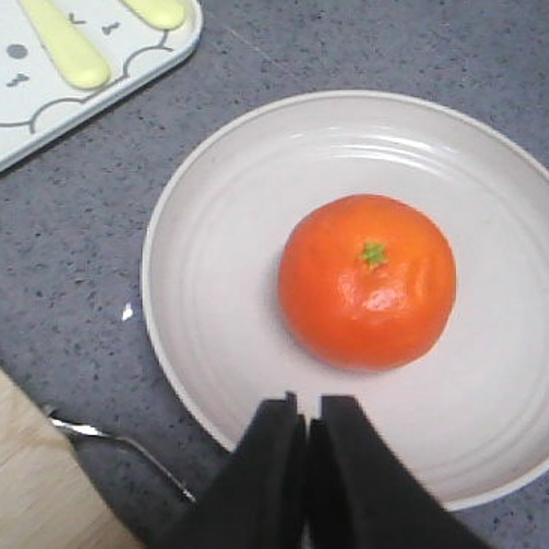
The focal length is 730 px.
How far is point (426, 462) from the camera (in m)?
0.295
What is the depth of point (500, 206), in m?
0.357
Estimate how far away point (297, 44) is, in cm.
40.4
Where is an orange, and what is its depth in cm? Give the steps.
Location: (368, 266)
Edges: (278, 282), (455, 282)
Size in pixels = 455 - 278 = 177 px
Physical size ≈ 6.9 cm
Depth = focal length · physical size / size in pixels = 730 · 6.9 / 177 = 28.5 cm
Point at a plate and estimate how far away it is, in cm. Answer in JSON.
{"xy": [491, 408], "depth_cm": 31.0}
